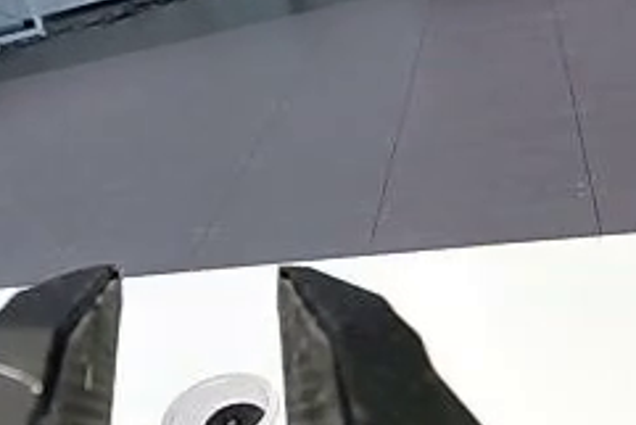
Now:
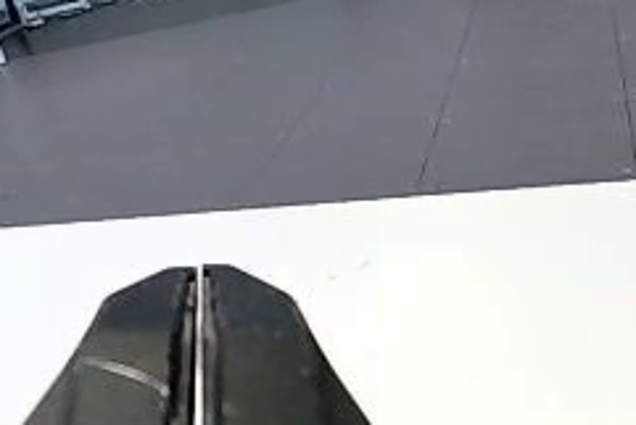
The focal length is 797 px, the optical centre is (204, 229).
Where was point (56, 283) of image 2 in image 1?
hidden
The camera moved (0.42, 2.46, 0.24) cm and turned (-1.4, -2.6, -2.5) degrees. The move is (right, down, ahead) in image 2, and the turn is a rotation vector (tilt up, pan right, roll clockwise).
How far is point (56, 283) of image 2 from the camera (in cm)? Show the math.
Match in image 1: hidden, so can't triangulate
Depth by eye ≈ 46.0 cm
